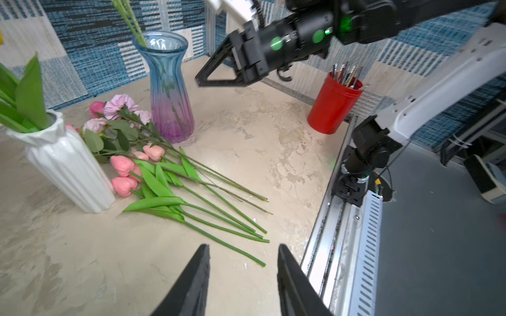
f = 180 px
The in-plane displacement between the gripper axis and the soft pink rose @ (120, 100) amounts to 11.1in to the left and 0.2in up.
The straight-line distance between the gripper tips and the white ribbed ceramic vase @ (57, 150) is 11.1in.
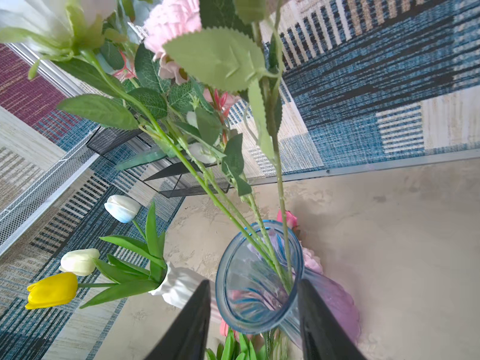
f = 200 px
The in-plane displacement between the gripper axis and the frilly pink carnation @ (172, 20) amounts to 2.5in to the left and 4.7in up.
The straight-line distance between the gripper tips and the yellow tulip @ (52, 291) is 11.4in.
